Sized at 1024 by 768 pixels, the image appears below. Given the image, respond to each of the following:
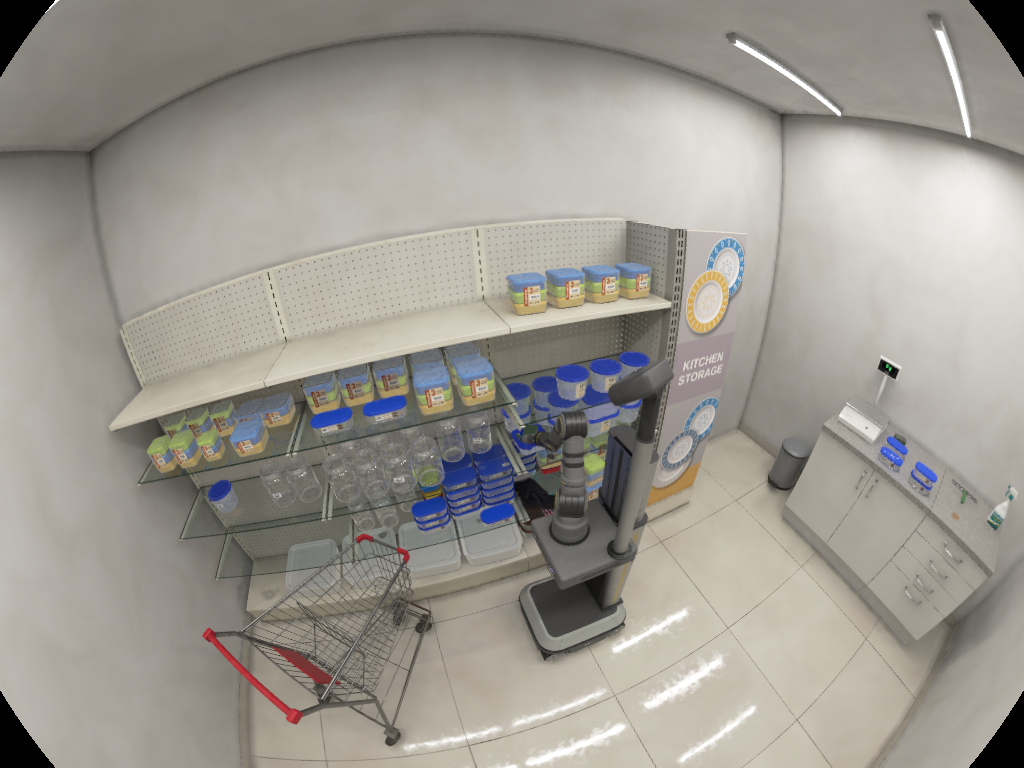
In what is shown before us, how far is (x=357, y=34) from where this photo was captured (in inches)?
33.22

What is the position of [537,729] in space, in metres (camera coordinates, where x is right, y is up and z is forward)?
(0.120, -1.629, 1.136)

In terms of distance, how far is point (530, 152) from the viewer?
4.523 ft

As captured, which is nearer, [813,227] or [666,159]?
[666,159]

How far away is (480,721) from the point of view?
118.4 centimetres

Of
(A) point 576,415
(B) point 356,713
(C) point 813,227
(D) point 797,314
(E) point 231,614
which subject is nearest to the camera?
(A) point 576,415

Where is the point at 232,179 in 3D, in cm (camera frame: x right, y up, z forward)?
(-116.2, 85.0, 100.2)

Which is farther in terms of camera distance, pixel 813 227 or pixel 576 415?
pixel 813 227

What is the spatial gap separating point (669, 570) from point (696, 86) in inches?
114.75

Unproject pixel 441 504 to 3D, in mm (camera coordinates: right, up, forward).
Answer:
(-339, -579, 1641)

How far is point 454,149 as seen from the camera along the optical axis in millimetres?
1280

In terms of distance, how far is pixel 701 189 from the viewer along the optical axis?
171.3cm

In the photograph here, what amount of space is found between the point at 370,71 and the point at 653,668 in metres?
3.056

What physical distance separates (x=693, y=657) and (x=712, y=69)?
317.1 centimetres

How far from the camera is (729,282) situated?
1504mm

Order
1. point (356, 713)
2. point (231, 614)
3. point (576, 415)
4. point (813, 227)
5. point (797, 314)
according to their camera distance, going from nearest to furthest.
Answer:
point (576, 415) → point (356, 713) → point (231, 614) → point (813, 227) → point (797, 314)

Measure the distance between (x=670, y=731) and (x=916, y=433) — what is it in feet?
7.514

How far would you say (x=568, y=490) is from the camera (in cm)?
108.7

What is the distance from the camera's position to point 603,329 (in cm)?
184.8

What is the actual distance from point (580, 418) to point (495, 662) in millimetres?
1431

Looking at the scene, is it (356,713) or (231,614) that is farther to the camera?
(231,614)

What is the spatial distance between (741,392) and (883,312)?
149.0 cm

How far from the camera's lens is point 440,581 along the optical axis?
5.785ft
